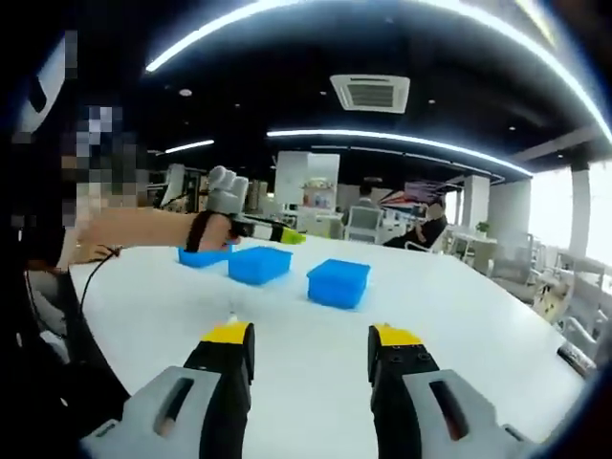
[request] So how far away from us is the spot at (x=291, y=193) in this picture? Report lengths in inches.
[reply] approx. 180.9in
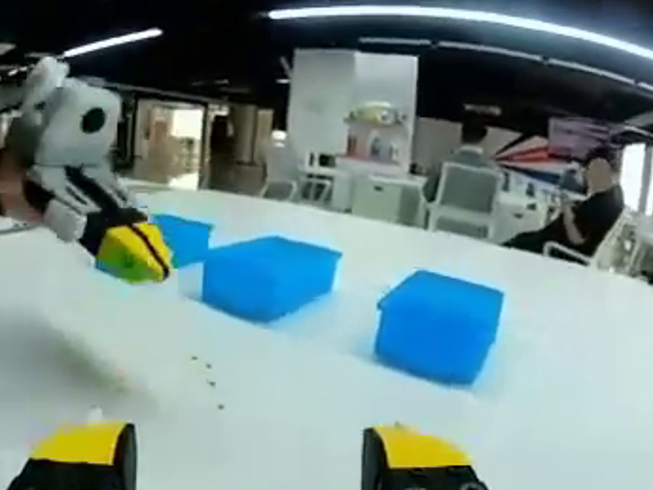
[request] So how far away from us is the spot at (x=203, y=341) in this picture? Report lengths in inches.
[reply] approx. 14.4in
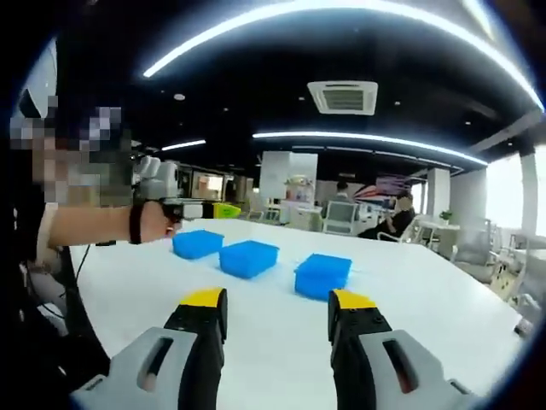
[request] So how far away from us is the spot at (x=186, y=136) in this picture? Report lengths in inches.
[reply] approx. 165.4in
